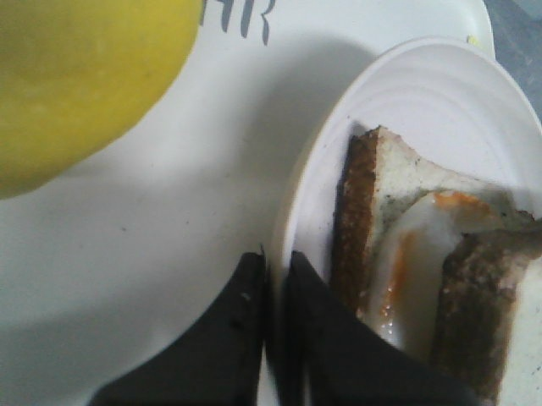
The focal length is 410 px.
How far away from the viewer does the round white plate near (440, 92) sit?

Around 19.1 cm

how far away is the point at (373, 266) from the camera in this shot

Around 14.9 cm

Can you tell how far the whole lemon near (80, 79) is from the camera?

Around 8.1 cm

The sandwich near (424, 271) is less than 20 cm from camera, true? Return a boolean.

True

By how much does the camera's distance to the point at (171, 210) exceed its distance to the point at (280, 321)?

Around 4.6 cm

